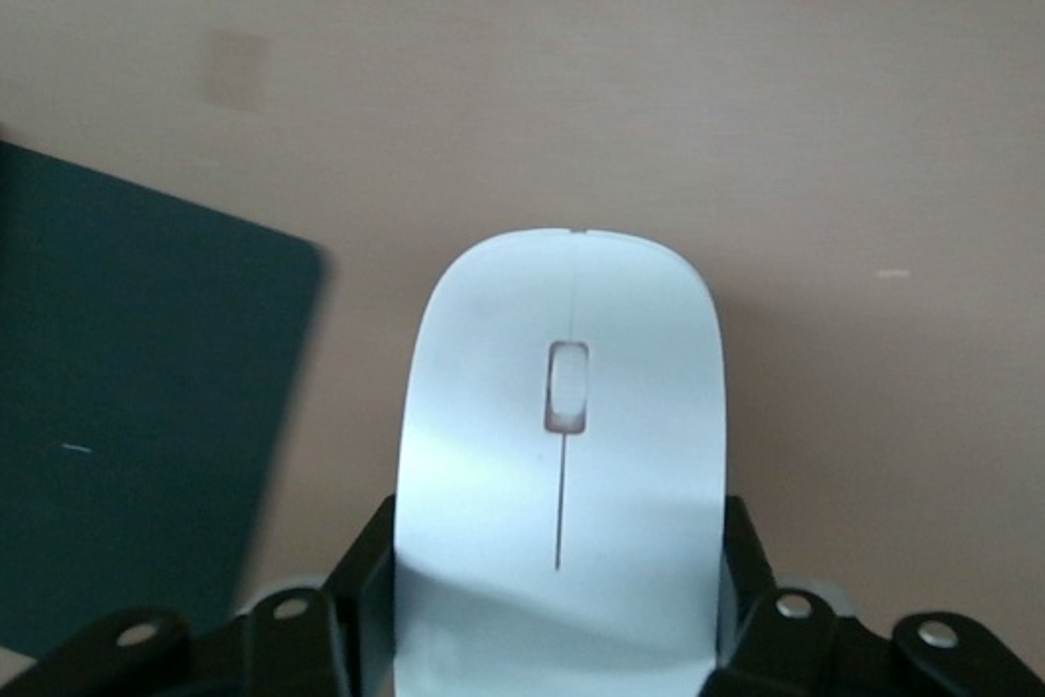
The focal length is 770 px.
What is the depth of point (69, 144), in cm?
30.9
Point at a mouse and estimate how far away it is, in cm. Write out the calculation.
Location: (561, 451)
Edge pixels: (398, 468), (723, 468)
Apparent size = 723 - 398 = 325 px
True size ≈ 5.6 cm
Distance = focal length × true size / apparent size = 770 × 5.6 / 325 = 13.3 cm
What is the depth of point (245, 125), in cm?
30.1
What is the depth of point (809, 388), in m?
0.29
